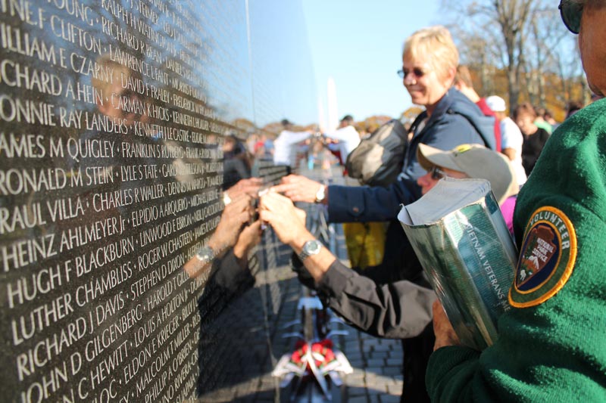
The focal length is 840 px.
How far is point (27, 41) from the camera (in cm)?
130.7
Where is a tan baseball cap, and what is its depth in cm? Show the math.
Pixel: (474, 165)
Endpoints: (419, 147), (516, 181)
Size in the image = sqrt((516 - 419)**2 + (181 - 147)**2) = 103 px
Real size ~ 26.0 cm
Depth = focal length * real size / size in the image = 840 * 26.0 / 103 = 212.0 cm
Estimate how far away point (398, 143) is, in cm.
291.8
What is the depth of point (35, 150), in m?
1.314
